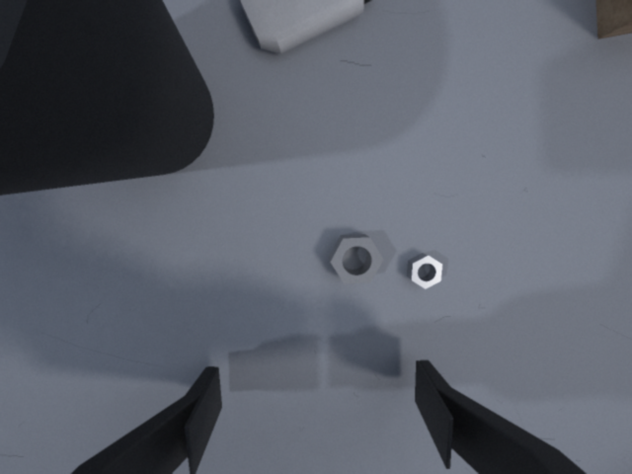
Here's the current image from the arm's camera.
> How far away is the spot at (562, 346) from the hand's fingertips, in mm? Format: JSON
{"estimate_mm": 119}
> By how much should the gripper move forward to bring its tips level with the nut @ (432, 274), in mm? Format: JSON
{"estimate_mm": 11}
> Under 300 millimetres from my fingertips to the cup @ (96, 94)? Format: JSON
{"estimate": true}
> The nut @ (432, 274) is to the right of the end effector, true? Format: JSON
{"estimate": true}
